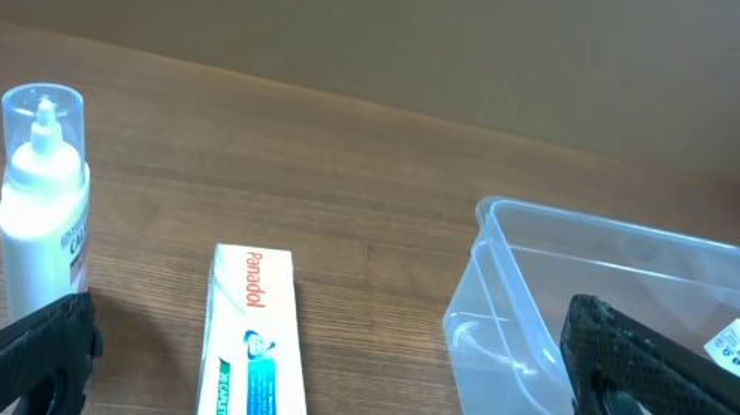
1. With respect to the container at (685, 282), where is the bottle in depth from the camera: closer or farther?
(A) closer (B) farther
(A)
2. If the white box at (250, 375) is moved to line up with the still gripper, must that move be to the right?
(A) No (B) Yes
(B)
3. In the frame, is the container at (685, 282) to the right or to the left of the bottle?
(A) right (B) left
(A)
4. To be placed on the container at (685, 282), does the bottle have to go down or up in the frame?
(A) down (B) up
(A)
